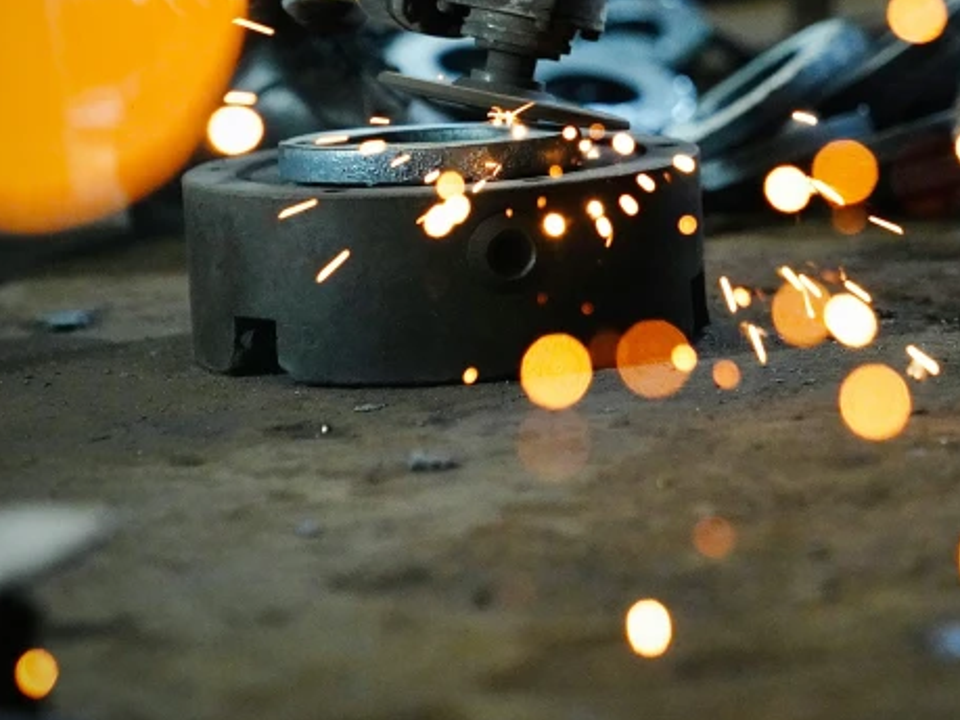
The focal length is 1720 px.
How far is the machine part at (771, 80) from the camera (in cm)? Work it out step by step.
Edge pixels: (695, 142), (858, 25)
Real size ≈ 38.9 cm
Apparent size = sqrt((858 - 695)^2 + (142 - 25)^2) = 201 px
Depth = focal length * real size / apparent size = 1720 * 38.9 / 201 = 332.9 cm
